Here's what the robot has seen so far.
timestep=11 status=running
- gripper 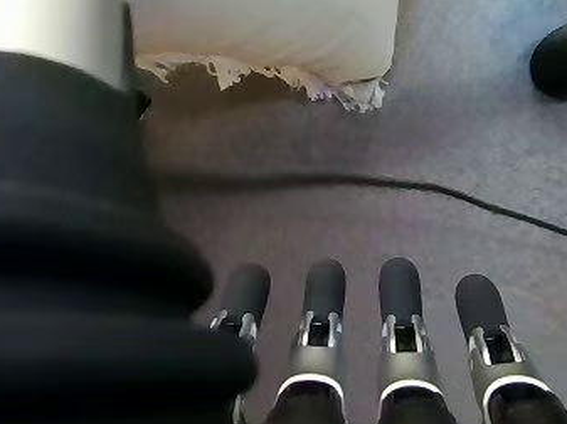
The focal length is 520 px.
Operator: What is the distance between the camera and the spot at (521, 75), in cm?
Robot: approx. 41.4 cm
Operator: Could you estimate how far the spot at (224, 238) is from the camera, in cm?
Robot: approx. 55.4 cm
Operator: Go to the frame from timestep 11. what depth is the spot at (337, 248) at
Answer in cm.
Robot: approx. 50.5 cm
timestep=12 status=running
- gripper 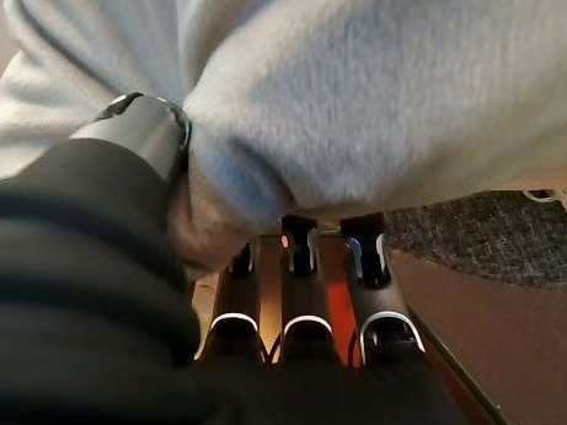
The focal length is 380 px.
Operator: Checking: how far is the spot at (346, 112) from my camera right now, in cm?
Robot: approx. 6.4 cm
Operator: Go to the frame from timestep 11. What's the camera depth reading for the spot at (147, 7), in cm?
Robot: approx. 36.5 cm
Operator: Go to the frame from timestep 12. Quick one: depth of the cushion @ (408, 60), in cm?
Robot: approx. 6.0 cm
